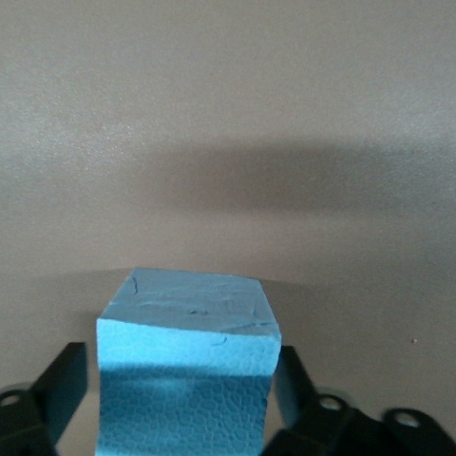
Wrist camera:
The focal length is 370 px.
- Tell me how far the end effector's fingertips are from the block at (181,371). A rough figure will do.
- Approximately 2 inches.
